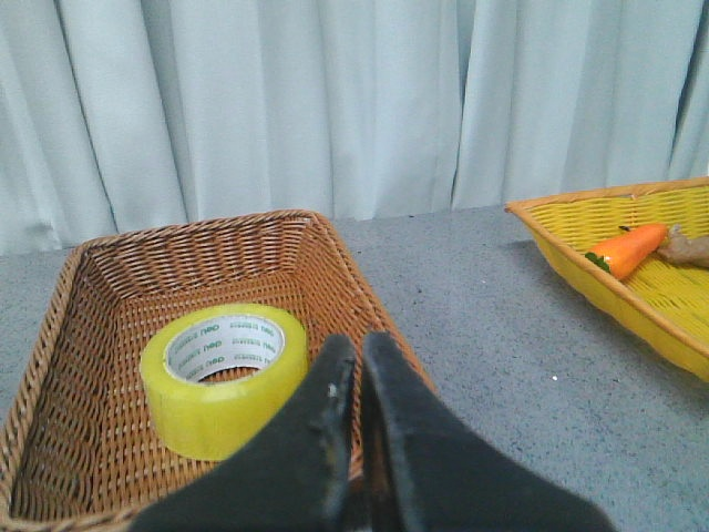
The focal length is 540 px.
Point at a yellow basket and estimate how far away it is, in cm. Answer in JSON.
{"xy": [572, 216], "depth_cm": 60.1}
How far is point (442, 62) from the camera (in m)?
0.64
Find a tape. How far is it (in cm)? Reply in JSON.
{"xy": [203, 420], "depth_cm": 32.7}
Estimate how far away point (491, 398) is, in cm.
41.9
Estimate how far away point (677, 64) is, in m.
0.73
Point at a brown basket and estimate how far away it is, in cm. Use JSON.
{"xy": [84, 460], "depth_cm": 34.6}
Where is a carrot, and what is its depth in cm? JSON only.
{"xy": [618, 254], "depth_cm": 52.7}
